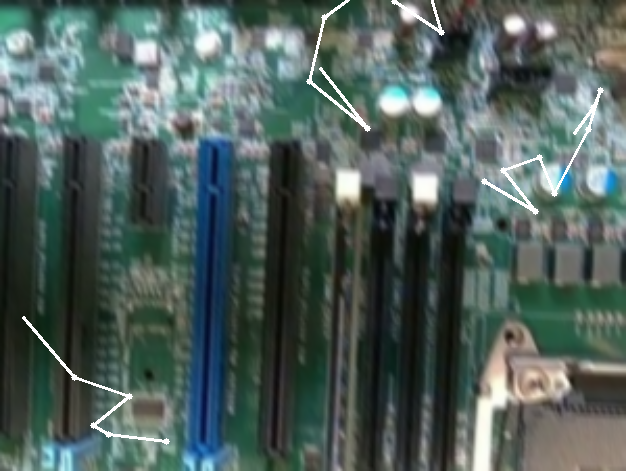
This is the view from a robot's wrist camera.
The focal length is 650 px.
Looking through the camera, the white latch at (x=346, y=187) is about 6.9 inches away.
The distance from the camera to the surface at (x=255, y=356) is 7.6 inches.
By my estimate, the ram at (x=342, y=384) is 7.4 inches from the camera.
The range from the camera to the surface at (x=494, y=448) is 7.3 inches.
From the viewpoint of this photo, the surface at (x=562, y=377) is 7.2 inches away.
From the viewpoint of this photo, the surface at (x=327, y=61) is 7.8 inches away.
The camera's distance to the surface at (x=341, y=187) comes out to 6.9 inches.
